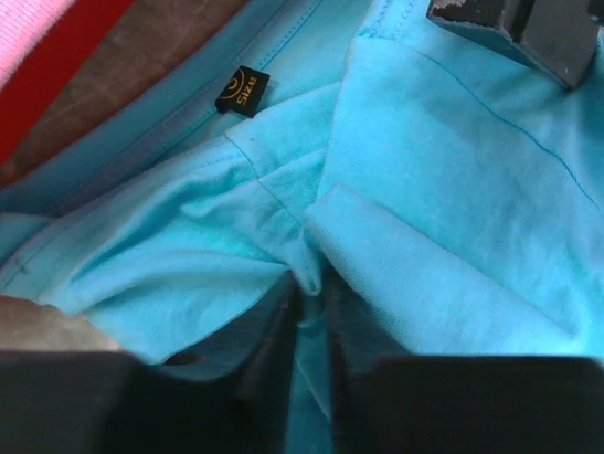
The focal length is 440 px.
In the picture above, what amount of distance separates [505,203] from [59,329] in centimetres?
16.3

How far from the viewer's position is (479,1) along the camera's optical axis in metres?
0.105

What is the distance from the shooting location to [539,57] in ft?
0.391

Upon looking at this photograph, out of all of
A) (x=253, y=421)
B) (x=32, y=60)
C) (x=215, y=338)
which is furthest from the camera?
(x=32, y=60)

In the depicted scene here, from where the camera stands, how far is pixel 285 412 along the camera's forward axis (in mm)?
115

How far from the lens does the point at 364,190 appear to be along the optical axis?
0.143 meters

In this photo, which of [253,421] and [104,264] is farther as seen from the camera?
[104,264]

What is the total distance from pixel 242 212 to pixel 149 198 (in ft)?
0.099

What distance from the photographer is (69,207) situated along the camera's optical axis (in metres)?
0.156

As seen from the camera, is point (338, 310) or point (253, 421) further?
point (338, 310)

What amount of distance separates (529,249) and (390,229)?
0.050 metres

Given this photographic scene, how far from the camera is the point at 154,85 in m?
0.163

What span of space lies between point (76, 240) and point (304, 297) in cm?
7.6

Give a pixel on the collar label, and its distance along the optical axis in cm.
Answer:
[242, 88], 15.2 cm

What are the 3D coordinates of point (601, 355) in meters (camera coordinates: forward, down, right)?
(0.138, 0.043, 0.100)

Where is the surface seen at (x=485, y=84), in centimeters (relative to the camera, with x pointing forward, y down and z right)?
(14.6, -4.9, 6.3)

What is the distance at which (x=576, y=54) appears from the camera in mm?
135

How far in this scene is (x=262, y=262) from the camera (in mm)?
148
